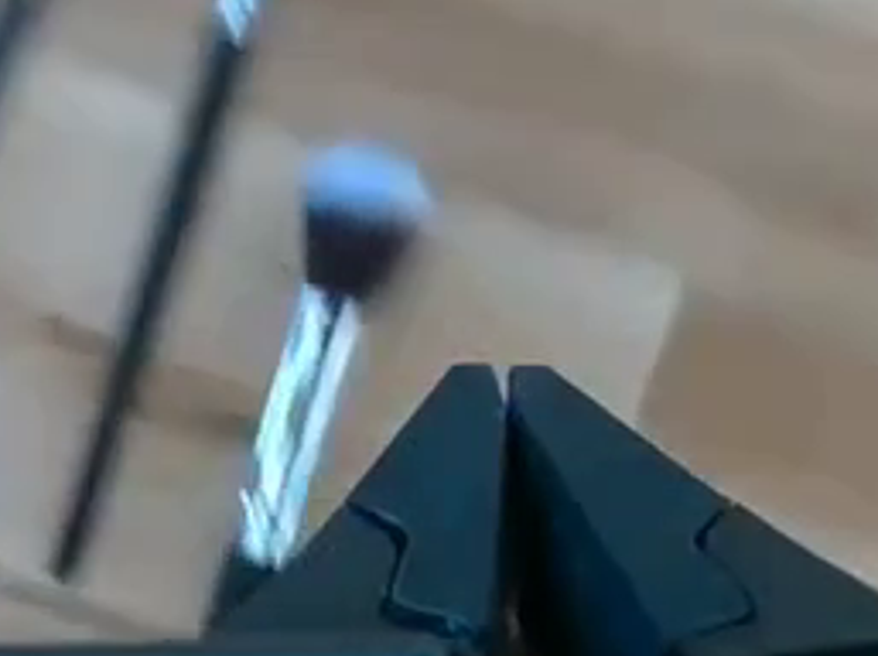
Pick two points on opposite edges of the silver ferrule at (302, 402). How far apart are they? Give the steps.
Actual span: about 4.9 cm
Endpoints: (253, 561), (335, 297)
Span in pixels = sqrt((335 - 253)^2 + (561 - 297)^2) = 276 px
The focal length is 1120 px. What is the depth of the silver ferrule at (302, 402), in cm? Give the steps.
Distance = focal length * actual span / span in pixels = 1120 * 4.9 / 276 = 19.9 cm
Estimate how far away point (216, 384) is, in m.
0.198
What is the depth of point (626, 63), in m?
0.191
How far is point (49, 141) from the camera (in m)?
0.199
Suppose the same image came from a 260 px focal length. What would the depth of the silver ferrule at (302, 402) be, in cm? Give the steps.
Distance = focal length * actual span / span in pixels = 260 * 4.9 / 276 = 4.6 cm
